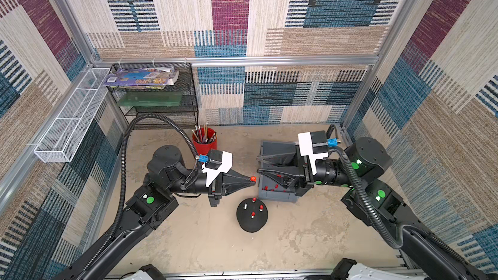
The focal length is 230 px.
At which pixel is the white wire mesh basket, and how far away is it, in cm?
(59, 142), 71.3 cm
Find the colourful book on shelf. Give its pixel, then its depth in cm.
(153, 77), 83.6 cm
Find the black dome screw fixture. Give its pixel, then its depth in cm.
(252, 213), 78.4 cm
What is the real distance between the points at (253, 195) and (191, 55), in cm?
64.6
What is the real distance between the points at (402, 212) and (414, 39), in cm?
70.3
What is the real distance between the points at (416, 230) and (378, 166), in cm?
14.9
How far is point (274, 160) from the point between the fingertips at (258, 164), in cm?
4.7
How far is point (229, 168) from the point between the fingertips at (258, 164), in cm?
6.8
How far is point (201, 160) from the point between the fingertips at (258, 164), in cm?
12.0
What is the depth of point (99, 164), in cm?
101.2
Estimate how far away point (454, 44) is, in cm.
65.7
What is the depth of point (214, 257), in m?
0.82
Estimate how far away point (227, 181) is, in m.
0.49
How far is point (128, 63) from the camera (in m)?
0.94
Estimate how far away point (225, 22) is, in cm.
85.0
